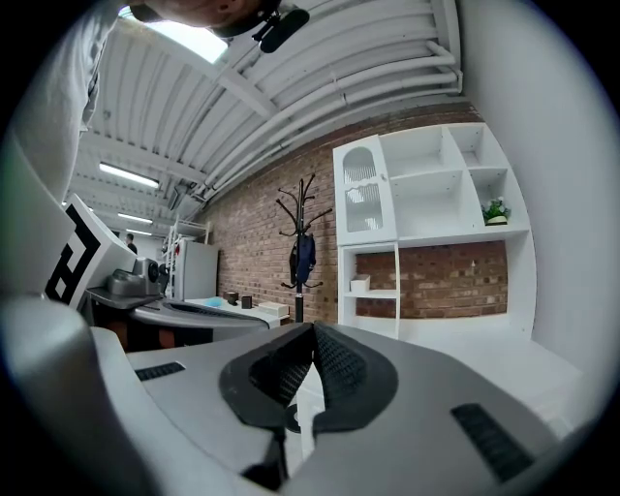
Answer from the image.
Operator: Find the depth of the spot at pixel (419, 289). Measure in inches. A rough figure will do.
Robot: The depth is 31 inches.
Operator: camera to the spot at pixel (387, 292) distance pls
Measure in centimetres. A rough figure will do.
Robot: Roughly 70 centimetres.
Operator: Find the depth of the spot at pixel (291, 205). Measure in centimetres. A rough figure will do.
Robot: Estimated at 146 centimetres.
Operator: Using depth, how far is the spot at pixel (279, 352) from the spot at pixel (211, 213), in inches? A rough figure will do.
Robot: Best guess: 137 inches.
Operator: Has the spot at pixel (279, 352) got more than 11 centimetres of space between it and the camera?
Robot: no
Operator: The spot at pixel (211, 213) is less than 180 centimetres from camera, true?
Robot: no
